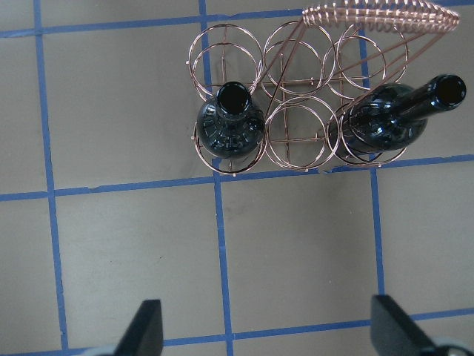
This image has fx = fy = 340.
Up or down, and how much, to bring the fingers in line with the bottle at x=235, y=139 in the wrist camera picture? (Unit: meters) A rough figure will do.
Up by 0.08 metres
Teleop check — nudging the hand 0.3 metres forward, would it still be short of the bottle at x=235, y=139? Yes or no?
No
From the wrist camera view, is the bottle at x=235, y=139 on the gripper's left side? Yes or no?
Yes
